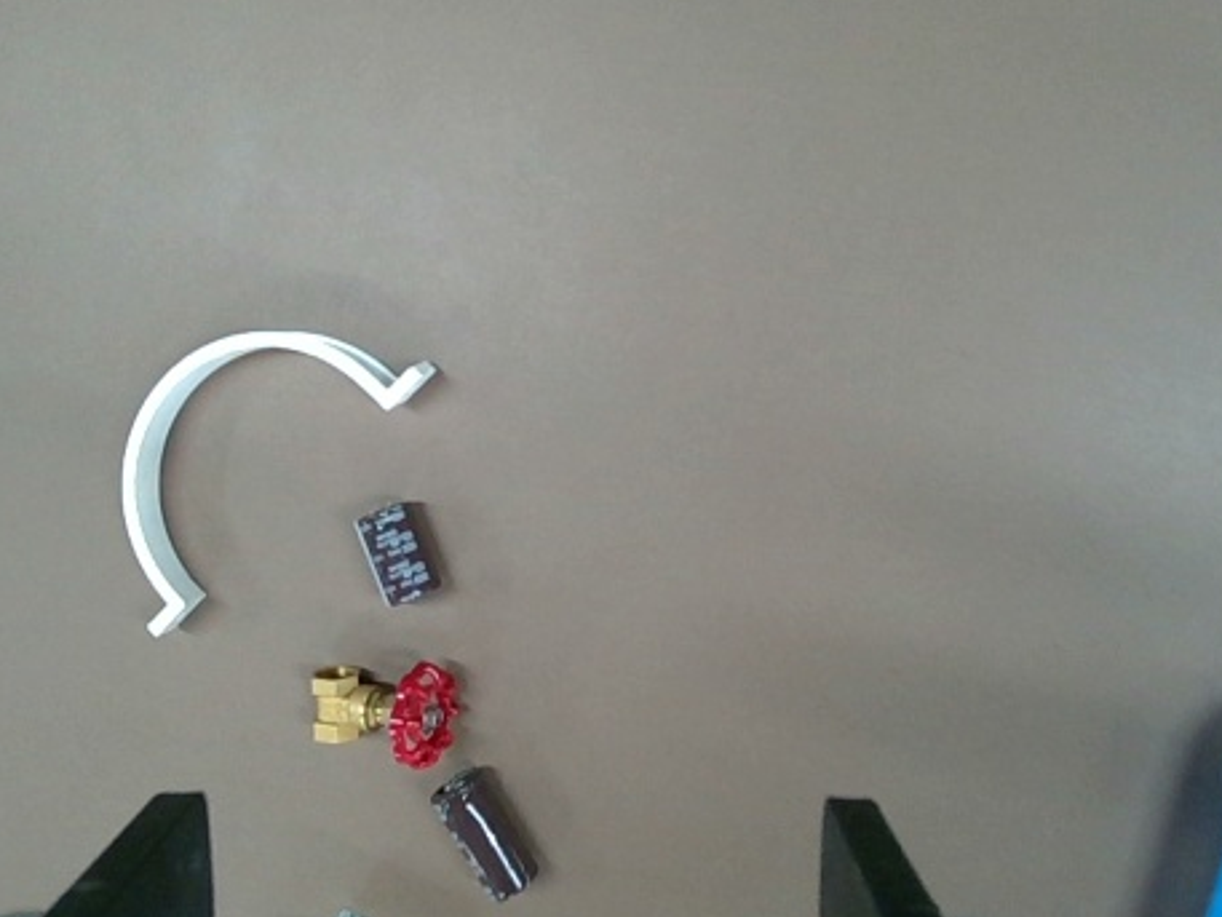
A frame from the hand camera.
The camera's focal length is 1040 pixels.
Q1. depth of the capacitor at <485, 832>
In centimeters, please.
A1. 52.3 cm

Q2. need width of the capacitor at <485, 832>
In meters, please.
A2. 0.034 m

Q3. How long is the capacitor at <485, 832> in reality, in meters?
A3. 0.067 m

